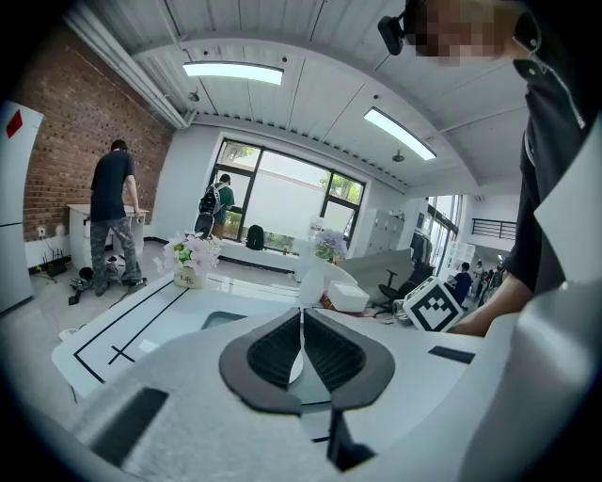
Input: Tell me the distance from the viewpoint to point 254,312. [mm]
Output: 428mm
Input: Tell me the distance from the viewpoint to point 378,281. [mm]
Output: 2573mm
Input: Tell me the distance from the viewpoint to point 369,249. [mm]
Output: 2856mm
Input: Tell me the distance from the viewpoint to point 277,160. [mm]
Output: 2874mm
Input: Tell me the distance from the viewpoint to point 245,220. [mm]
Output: 2913mm
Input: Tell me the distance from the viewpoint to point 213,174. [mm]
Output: 2640mm
